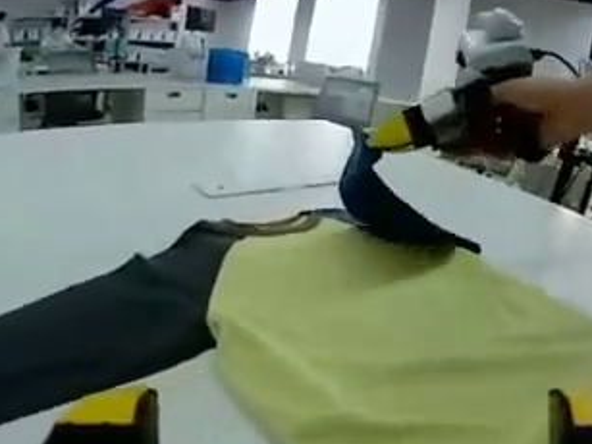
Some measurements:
I'd like the distance from the camera to the point at <14, 114>. I need it in inches.
Measured from the camera, the point at <14, 114> is 71.1 inches away.
the point at <562, 309> further from lens than the point at <442, 253>
no
Please determine whether the point at <581, 371> is closer to the camera than the point at <166, 6>.
yes
